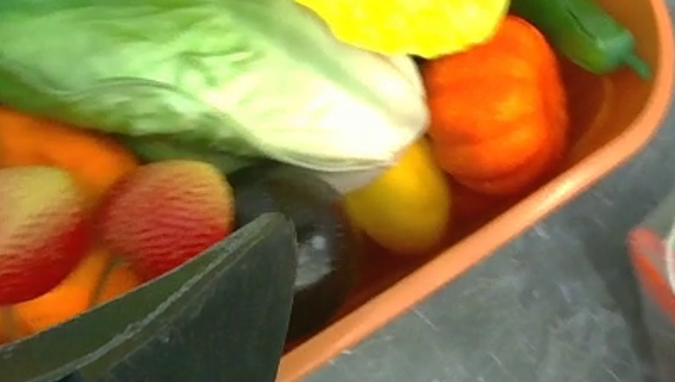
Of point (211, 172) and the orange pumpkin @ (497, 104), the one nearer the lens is point (211, 172).
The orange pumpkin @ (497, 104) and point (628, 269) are 0.214 m apart.
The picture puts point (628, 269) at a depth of 0.455 m.
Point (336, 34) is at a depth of 0.245 m.
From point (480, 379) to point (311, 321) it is 0.188 m.
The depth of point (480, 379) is 0.415 m.
